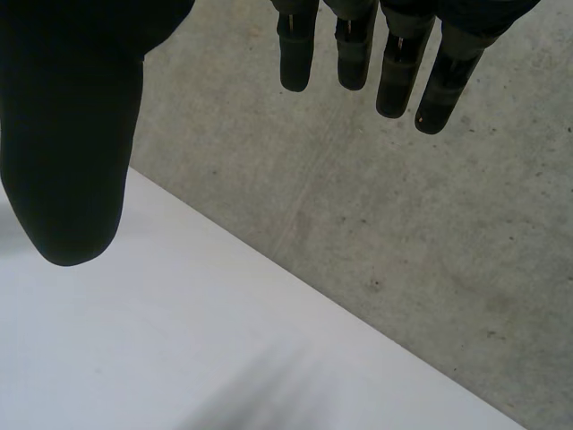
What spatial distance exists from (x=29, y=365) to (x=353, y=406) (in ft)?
1.126

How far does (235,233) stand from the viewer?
2.586 ft

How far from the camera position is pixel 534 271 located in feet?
1.838

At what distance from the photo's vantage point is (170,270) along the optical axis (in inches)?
20.63

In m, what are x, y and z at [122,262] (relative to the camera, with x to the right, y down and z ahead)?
(-0.224, 0.071, 0.488)

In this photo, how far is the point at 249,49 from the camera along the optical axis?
0.749 m

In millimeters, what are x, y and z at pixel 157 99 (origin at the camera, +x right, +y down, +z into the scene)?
(-309, -275, 860)

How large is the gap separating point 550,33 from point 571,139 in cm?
16.5

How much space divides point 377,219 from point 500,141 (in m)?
0.238

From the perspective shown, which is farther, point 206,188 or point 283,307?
point 206,188

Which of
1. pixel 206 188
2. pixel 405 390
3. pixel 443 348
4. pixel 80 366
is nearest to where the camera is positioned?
pixel 80 366

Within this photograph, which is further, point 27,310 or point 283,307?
point 283,307

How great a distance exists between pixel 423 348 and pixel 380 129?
0.405 metres

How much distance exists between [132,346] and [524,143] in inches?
24.56

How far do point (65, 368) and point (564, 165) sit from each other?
0.695m

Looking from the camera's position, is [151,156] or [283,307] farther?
[151,156]

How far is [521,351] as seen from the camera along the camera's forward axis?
22.57 inches

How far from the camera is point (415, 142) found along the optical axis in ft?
2.044

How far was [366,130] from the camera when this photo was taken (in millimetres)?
658

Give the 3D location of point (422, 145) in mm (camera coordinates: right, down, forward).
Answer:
(244, -117, 619)

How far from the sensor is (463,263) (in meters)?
0.602

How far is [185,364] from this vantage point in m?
0.369

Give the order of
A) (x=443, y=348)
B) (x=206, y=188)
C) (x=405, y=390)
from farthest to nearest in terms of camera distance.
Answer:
(x=206, y=188) → (x=443, y=348) → (x=405, y=390)
